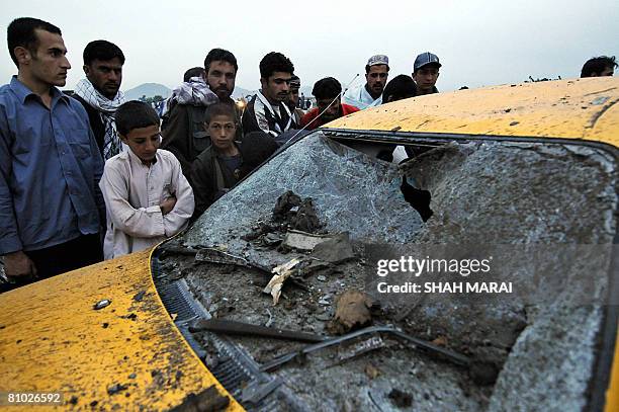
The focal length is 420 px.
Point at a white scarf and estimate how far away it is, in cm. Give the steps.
Location: (104, 114)
Edge pixels: (87, 79), (118, 152)
Span in pixels = √((118 − 87)² + (152 − 79)²) = 79 px
Actual span ≈ 39.7 cm
Distance = focal length × actual span / span in pixels = 420 × 39.7 / 79 = 211.1 cm
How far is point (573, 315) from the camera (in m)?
0.780
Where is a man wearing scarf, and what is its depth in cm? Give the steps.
Location: (196, 105)
Edge pixels: (176, 157), (227, 51)
Span in pixels = √((227 − 176)² + (157 − 51)²) = 118 px
Actual span ≈ 66.0 cm
Distance = focal length × actual span / span in pixels = 420 × 66.0 / 118 = 234.9 cm
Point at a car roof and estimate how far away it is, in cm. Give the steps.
Location: (504, 111)
Edge pixels: (326, 126), (617, 107)
Span in pixels = √((617 − 326)² + (126 − 107)²) = 292 px
Actual span ≈ 80.6 cm
Distance = focal length × actual span / span in pixels = 420 × 80.6 / 292 = 115.9 cm
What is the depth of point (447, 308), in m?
0.939
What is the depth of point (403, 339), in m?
0.899
